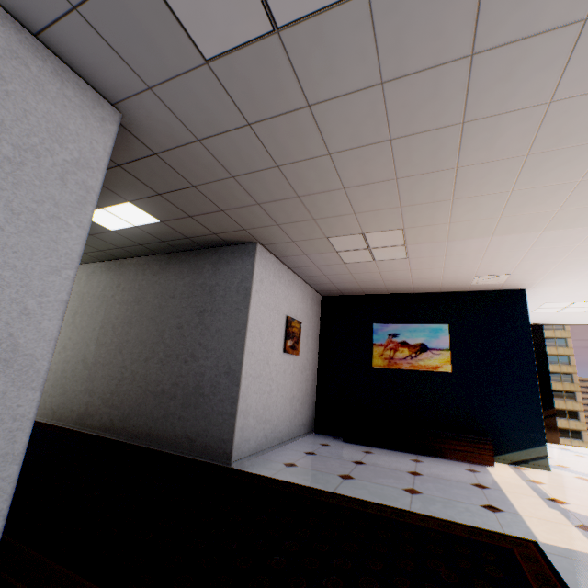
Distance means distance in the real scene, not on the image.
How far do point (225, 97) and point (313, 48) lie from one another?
70 centimetres

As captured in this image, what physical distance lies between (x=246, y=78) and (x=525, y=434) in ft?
20.7

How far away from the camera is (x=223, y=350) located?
4094 mm

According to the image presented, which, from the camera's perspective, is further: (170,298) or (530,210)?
(170,298)

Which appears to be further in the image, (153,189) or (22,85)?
(153,189)

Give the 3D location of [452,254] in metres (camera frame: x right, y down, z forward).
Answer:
(2.30, -0.57, 4.27)

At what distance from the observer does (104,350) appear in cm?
507

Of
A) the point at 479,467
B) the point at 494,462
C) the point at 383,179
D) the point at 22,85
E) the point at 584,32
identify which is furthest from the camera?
the point at 494,462

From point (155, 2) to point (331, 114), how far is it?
1.19m

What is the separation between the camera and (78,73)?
78.5 inches

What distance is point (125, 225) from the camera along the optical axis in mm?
4172

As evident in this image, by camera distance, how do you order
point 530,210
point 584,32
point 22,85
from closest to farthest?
point 584,32 → point 22,85 → point 530,210

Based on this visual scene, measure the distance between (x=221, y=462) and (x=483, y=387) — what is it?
4.61 meters

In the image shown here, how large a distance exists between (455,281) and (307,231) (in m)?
3.15

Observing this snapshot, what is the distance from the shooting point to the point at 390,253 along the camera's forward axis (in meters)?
4.38

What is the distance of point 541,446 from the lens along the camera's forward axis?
475cm

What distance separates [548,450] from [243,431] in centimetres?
682

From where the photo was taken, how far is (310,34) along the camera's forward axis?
1655mm

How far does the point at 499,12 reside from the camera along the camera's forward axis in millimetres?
1493

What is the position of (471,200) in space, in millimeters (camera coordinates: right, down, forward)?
(1818, -953, 3006)

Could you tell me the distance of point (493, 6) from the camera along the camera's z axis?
1473 mm

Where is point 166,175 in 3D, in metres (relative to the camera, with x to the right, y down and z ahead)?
(-1.30, -1.20, 3.00)

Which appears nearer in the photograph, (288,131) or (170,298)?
(288,131)
